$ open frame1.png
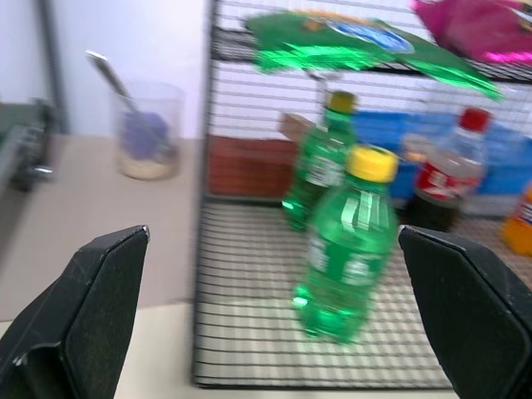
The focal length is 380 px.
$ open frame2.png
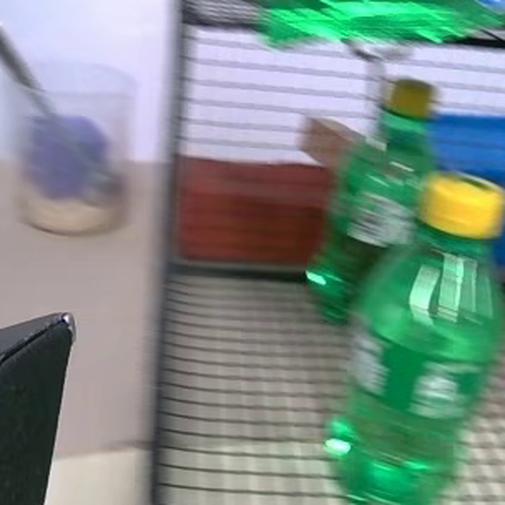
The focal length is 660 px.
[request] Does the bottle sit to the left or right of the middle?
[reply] right
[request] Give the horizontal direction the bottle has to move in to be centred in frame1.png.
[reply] left
